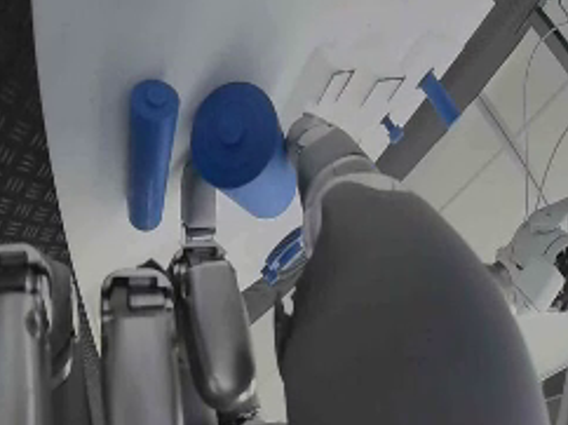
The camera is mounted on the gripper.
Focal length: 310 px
Compute the depth of the long blue peg @ <153, 151> in camera coordinates. Answer in m. -> 0.086 meters
Give the true size of the long blue peg @ <153, 151> along its longest axis. Answer in m. -> 0.046 meters
